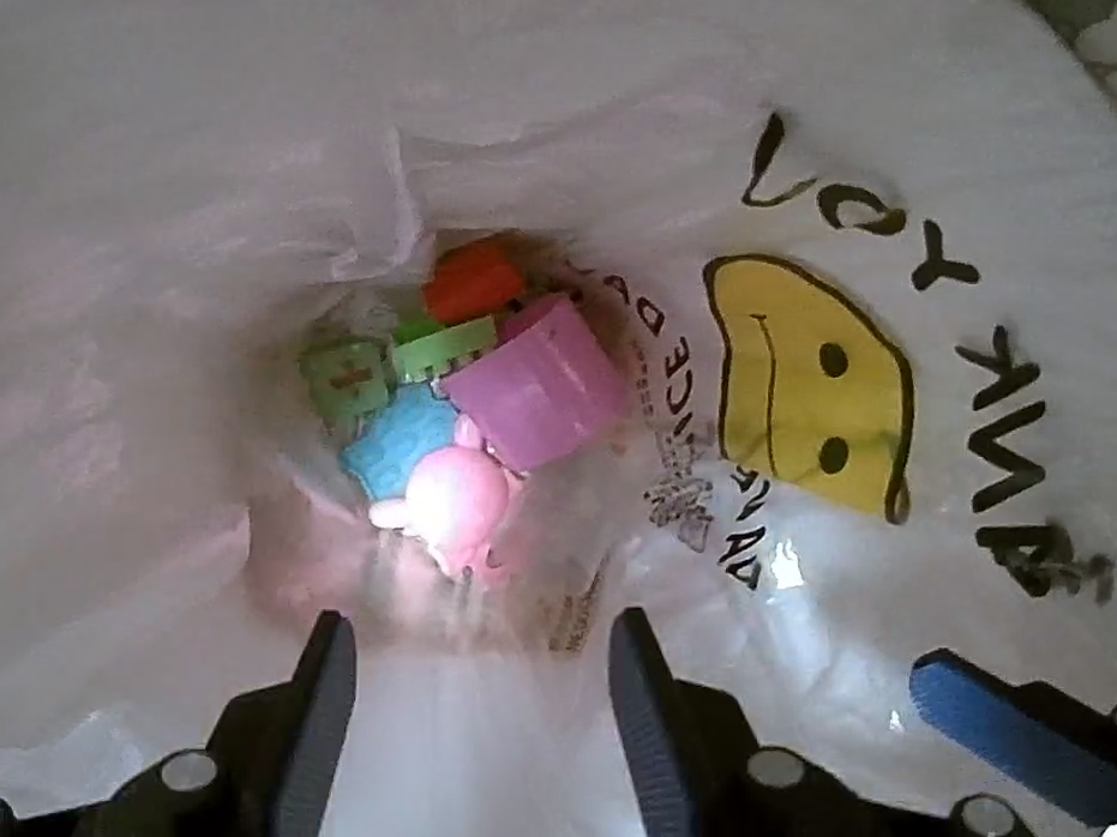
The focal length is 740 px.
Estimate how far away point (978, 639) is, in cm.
14.2
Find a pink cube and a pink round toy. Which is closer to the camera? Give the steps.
Pink cube: at (538, 384), depth ≈ 29.3 cm
Pink round toy: at (454, 498), depth ≈ 32.3 cm
Comparison: 29.3 < 32.3
Answer: pink cube
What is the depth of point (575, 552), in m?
0.32
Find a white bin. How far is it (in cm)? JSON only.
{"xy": [34, 246], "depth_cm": 7.7}
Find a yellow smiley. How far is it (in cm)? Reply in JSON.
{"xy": [808, 390], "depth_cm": 19.7}
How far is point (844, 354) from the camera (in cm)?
18.1
